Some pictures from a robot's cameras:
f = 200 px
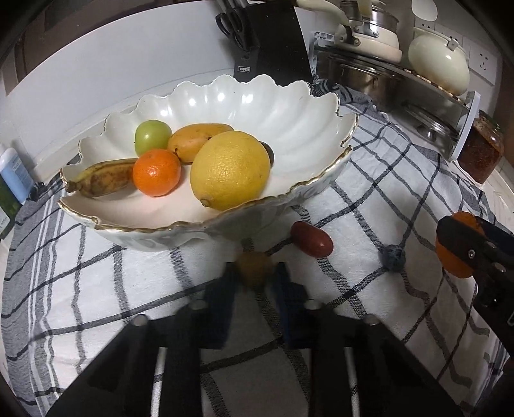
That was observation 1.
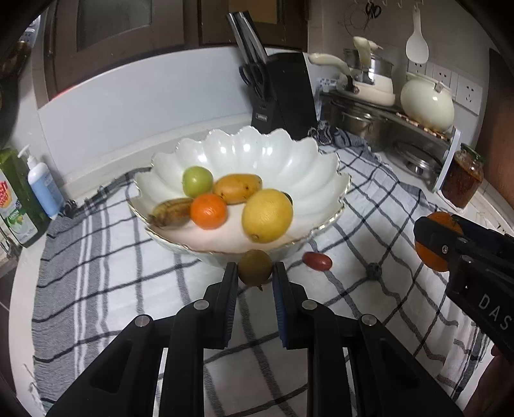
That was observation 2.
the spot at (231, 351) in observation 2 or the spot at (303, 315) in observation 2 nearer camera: spot at (303, 315) in observation 2
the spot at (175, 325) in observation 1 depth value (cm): 6.1
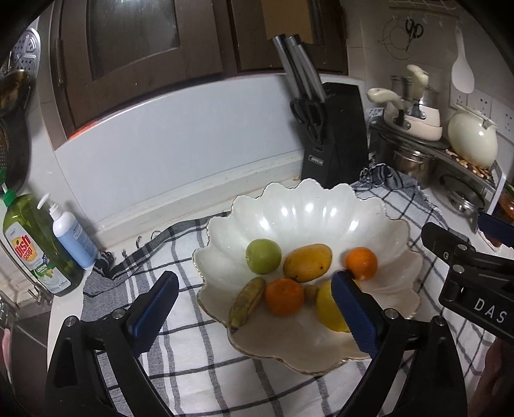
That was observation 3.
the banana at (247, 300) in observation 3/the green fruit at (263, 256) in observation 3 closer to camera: banana
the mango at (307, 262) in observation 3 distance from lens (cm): 23.4
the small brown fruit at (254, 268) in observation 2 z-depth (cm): 11.4
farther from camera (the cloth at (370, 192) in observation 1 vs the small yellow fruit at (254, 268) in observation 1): cloth
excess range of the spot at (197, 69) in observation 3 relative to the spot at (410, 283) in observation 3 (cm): 11.4
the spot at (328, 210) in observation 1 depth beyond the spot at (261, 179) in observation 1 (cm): 2.8
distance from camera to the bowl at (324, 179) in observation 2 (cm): 26.9
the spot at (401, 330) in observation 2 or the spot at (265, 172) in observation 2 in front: spot at (401, 330) in observation 2
